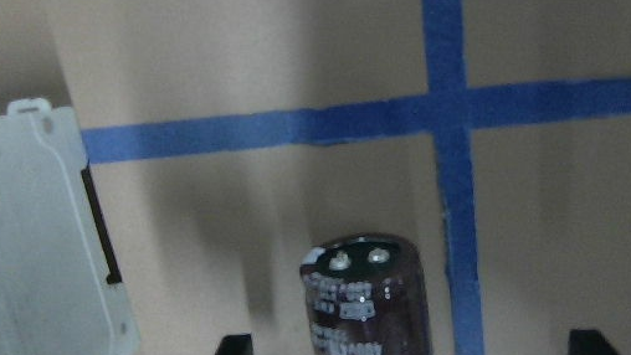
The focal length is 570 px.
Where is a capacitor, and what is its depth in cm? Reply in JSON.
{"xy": [370, 343], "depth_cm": 13.7}
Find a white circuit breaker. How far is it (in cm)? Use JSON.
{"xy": [30, 268], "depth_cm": 13.0}
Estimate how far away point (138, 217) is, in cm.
16.2
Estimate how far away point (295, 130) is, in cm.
15.3
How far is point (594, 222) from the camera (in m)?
0.15
